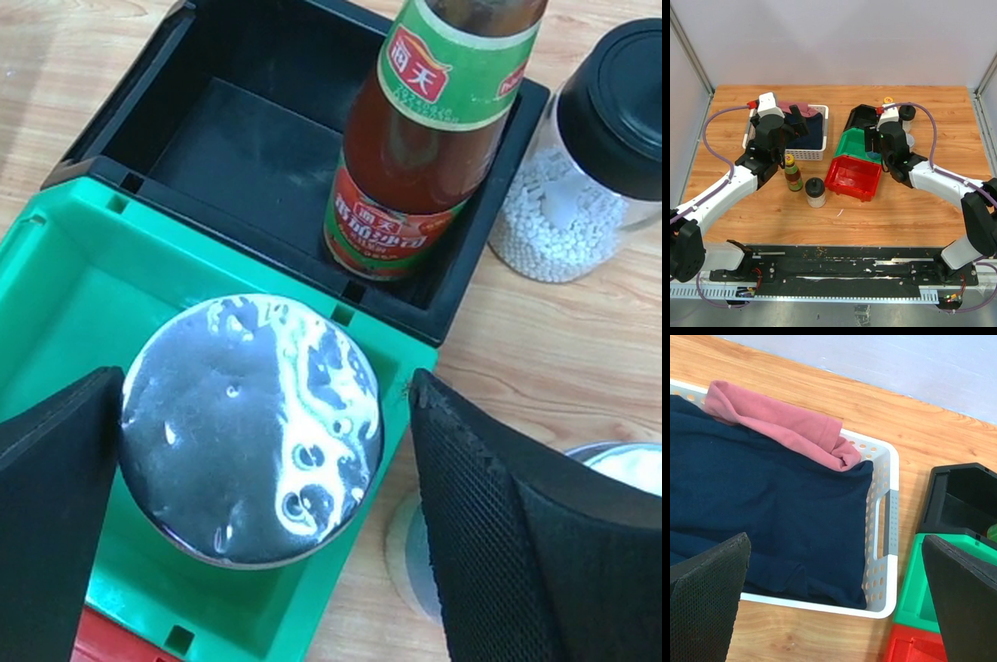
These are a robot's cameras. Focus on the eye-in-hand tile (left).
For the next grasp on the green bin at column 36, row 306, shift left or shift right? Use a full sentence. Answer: To center on the green bin at column 36, row 306, the arm must translate left.
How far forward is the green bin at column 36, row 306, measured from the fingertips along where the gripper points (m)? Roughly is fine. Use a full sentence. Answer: Projected onto the approach axis, the distance from the fingertips to the green bin at column 36, row 306 comes to 0.09 m.
